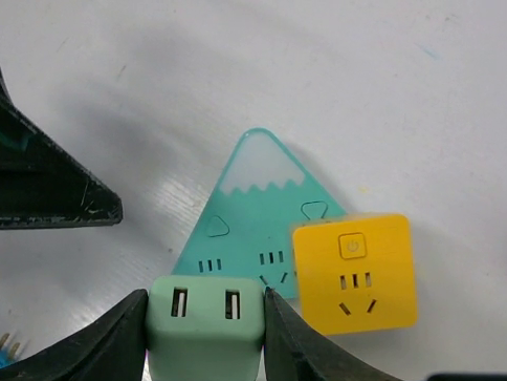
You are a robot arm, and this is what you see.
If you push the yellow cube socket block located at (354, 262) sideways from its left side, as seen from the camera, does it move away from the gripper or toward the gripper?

Away from the gripper.

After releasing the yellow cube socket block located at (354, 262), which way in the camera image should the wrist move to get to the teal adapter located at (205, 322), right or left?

Left.

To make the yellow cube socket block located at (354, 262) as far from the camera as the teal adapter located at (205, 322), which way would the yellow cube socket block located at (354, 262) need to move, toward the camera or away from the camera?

Toward the camera.

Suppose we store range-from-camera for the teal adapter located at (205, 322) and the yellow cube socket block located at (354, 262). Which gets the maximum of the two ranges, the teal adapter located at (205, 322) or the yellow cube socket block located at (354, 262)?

The yellow cube socket block.

